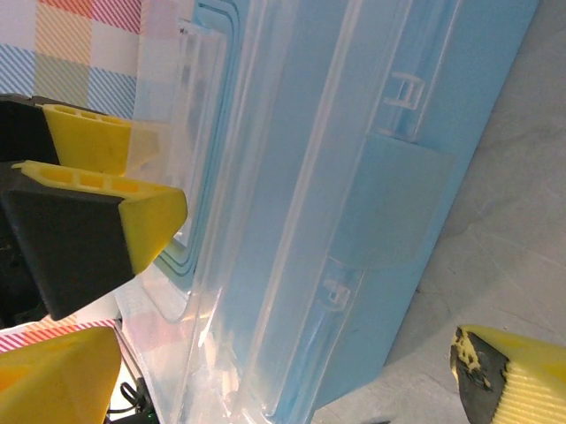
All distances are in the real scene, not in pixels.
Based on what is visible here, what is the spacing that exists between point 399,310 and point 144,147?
6.89 inches

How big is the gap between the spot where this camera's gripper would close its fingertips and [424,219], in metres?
0.107

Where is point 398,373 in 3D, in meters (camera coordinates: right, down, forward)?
(0.070, 0.094, 0.203)

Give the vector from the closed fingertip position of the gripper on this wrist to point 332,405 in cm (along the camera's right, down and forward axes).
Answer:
(3.6, 10.2, 15.3)

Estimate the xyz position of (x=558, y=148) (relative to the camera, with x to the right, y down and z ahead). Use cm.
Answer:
(11.8, -2.7, 14.5)

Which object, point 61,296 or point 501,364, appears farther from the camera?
point 61,296

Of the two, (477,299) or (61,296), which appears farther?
(477,299)

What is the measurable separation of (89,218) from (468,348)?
0.127 metres

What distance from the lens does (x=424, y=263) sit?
0.610ft

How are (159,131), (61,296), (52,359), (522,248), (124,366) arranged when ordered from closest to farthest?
(52,359), (61,296), (522,248), (159,131), (124,366)

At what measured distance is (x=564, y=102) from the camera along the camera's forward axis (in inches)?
5.68

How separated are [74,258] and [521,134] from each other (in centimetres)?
19.6

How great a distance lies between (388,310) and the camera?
18.1cm

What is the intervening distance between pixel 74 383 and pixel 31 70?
2.413ft

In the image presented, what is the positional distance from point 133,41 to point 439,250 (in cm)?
75.2

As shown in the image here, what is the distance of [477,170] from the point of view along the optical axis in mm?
170

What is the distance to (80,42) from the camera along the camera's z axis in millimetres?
657

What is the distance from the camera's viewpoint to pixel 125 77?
71.1 centimetres

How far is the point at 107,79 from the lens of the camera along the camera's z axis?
0.691 m

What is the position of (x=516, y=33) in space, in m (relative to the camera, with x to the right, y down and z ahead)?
(0.105, -0.079, 0.152)

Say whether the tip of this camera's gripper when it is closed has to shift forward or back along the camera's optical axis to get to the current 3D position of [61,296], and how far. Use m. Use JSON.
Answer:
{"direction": "forward", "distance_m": 0.042}

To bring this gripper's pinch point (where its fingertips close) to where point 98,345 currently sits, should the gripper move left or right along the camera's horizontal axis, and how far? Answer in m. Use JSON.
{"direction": "left", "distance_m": 0.045}

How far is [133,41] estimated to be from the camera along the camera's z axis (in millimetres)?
712

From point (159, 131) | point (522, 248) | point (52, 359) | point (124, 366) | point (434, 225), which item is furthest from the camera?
point (124, 366)

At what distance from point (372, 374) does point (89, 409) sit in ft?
0.537

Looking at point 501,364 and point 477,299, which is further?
point 477,299

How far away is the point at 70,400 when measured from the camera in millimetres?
73
